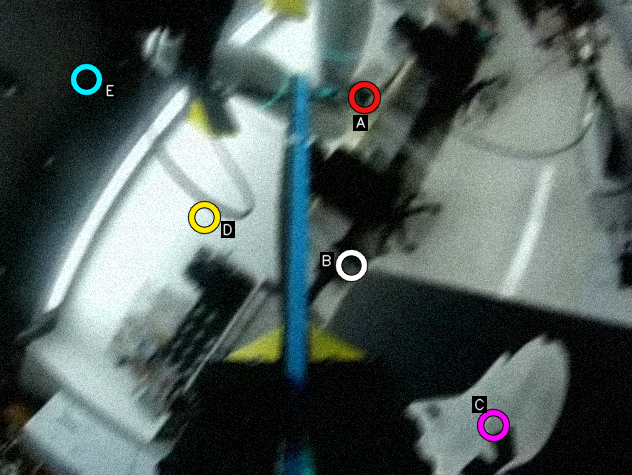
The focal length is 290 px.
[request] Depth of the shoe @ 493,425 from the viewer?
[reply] Maybe 0.21 meters.
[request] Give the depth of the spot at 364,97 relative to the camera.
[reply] Somewhere near 2.92 meters.
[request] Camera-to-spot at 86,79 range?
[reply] Around 1.81 meters.
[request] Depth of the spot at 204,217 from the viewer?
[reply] Somewhere near 2.93 meters.
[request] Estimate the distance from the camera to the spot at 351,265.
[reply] 2.91 meters.
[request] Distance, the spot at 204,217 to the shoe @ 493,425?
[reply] About 3.06 meters, straight-line.
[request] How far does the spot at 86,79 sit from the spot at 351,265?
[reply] Straight line: 3.27 meters.
